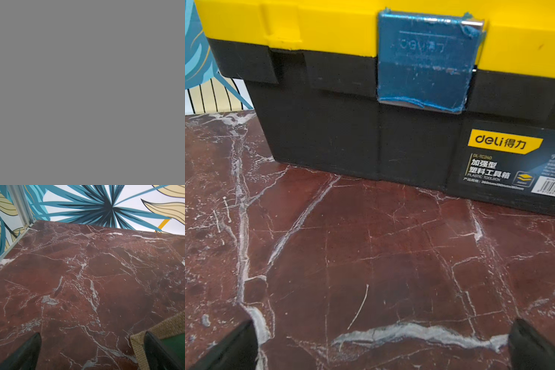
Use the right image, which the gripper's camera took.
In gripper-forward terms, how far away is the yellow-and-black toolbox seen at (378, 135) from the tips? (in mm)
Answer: 165
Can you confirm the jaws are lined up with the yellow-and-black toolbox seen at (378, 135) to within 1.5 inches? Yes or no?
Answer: yes
